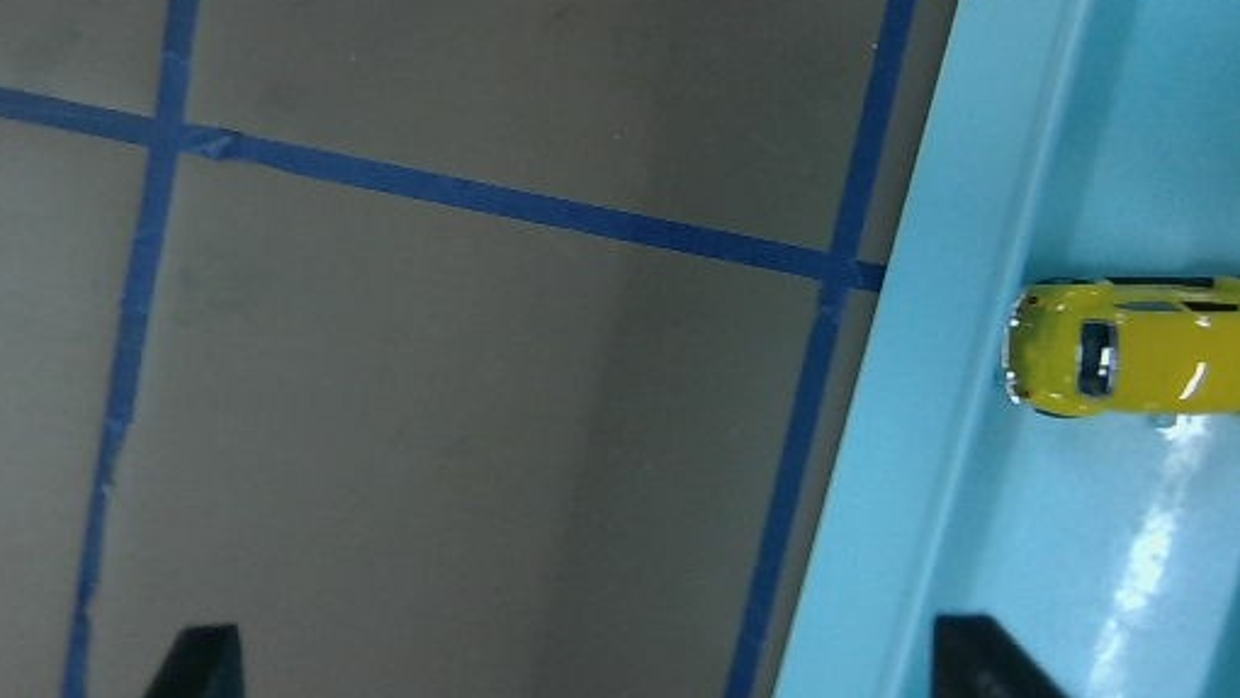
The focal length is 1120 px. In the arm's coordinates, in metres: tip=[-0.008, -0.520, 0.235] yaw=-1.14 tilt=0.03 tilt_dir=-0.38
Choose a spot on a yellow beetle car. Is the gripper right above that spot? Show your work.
Yellow beetle car: pixel (1119, 344)
Going straight down, the gripper lands at: (519, 350)
Gap right in the image: about 0.195 m
Gap up in the image: about 0.005 m
Image right, in the arm's axes = (cos(yaw), sin(yaw)) = (cos(-1.14), sin(-1.14)) = (0.418, -0.909)
Image up, in the arm's axes = (-sin(yaw), cos(yaw)) = (0.909, 0.418)
Move = gap right * image right + gap up * image up = 0.195 * (0.418, -0.909) + 0.005 * (0.909, 0.418) = (0.086, -0.175) m
New position = tip + move = (-0.008, -0.520) + (0.086, -0.175) = (0.078, -0.695) m
Length of the move = sqrt(0.086^2 + (-0.175)^2) = 0.195 m
Lined up (within 0.02 m)? 0.195 >= 0.02, so no
